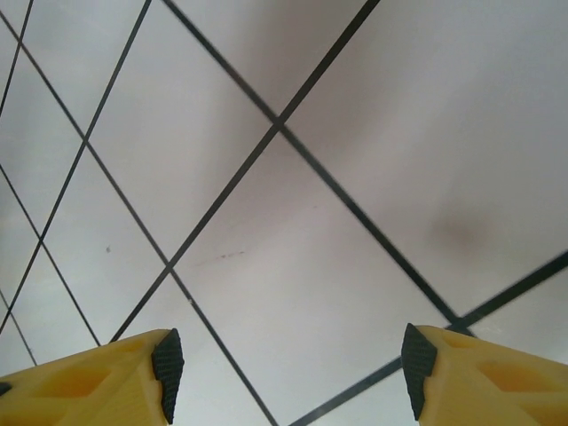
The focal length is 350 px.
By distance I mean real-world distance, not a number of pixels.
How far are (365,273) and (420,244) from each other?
0.023 metres

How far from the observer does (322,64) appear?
13.1 centimetres

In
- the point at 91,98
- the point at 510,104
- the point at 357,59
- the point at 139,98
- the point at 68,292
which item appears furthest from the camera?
the point at 68,292

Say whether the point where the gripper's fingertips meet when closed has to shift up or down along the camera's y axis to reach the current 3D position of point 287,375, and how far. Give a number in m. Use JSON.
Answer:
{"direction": "down", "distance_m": 0.037}

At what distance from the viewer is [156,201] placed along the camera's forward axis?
0.619ft

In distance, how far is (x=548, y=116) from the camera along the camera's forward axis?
3.87 inches

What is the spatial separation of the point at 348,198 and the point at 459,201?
38 mm

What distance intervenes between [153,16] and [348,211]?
0.139 m

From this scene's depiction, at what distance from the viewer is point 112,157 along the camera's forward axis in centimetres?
20.4

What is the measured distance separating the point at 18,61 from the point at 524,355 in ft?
1.076

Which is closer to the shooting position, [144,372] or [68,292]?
[144,372]

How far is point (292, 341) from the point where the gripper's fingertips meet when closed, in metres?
0.063

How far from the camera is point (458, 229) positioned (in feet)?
0.373

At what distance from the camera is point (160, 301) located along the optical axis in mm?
197

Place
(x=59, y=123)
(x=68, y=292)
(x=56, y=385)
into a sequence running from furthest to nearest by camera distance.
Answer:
(x=68, y=292), (x=59, y=123), (x=56, y=385)

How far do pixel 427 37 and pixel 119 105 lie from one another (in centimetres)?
16.2

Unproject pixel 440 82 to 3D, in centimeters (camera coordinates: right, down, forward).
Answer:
(5.0, -4.3, 11.1)

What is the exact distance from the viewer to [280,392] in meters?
0.160

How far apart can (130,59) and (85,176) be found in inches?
3.20

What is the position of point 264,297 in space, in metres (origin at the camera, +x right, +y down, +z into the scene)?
(-0.009, 0.037, 0.159)

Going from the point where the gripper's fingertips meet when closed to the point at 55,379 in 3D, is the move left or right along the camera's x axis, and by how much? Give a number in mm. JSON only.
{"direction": "left", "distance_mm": 46}

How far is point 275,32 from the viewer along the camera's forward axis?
0.140 m

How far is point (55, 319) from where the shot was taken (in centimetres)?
26.6

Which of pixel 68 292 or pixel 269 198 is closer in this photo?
pixel 269 198

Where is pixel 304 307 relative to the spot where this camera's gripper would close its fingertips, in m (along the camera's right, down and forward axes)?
(0.007, 0.004, 0.055)

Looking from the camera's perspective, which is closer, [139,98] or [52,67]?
[139,98]

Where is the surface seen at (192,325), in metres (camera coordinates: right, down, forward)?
(-0.049, 0.058, 0.186)
